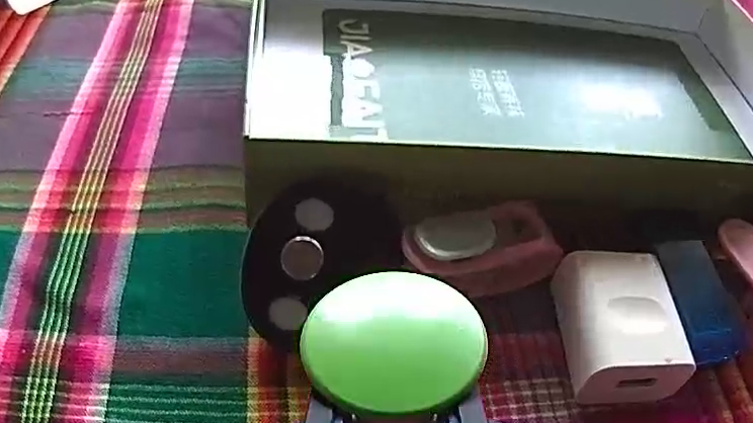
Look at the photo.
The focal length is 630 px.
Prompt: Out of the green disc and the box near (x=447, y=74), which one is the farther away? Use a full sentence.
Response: Comparing how far the green disc and the box near (x=447, y=74) are from the camera, the farther is the box.

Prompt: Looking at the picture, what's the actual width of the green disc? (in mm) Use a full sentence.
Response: A grasp on the green disc requires a jaw opening of about 34mm.

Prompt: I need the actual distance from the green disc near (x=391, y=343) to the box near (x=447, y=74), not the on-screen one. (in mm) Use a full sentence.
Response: Taking depth into account, the green disc near (x=391, y=343) and the box near (x=447, y=74) are 165mm apart.

